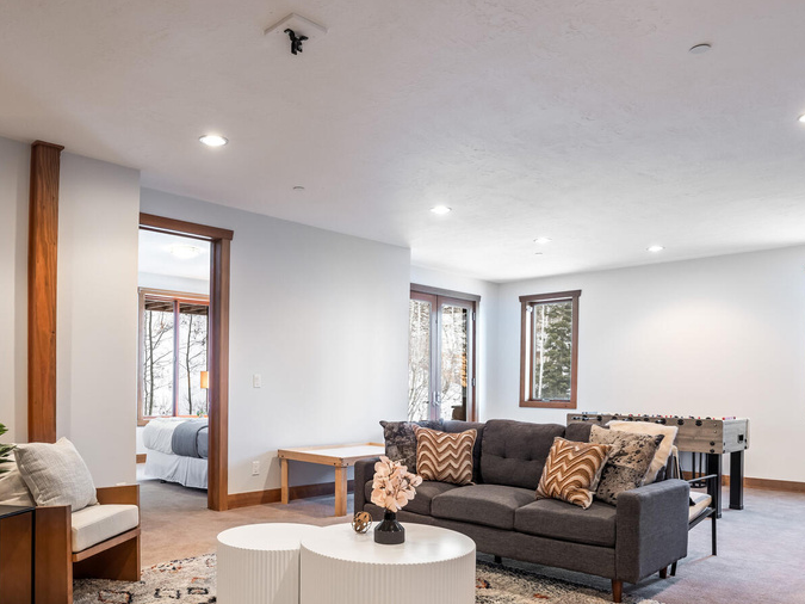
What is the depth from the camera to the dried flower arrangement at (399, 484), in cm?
291.2
